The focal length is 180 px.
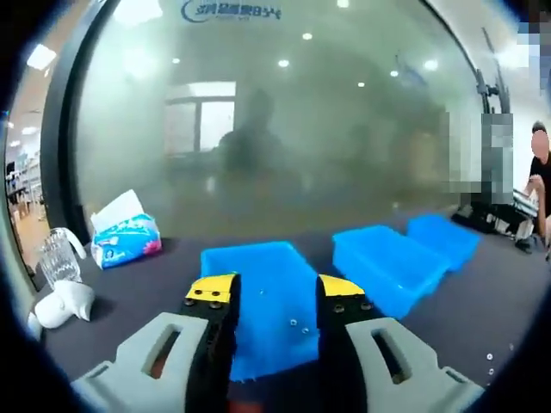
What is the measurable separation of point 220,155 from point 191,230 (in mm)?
169

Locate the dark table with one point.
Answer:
(129, 288)

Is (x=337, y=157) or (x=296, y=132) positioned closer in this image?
(x=296, y=132)

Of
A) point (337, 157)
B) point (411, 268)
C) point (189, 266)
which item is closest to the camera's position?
point (411, 268)

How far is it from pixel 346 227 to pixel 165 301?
0.411 m

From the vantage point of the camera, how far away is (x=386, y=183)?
482 millimetres

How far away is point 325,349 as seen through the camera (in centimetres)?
6.0

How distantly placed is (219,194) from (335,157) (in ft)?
0.880

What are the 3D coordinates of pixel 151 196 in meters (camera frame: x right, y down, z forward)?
(-0.265, -0.007, 0.306)

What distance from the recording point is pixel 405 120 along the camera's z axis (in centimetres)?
44.8

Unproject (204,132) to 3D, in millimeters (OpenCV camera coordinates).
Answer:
(-146, -127, 308)

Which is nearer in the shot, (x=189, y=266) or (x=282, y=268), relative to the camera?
(x=282, y=268)

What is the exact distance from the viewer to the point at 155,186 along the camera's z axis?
0.998 feet

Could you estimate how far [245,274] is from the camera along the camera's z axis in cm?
23.0

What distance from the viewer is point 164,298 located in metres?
0.177

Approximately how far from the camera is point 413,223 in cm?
31.9

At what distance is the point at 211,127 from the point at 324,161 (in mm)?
251

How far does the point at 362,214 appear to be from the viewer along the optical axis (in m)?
0.481
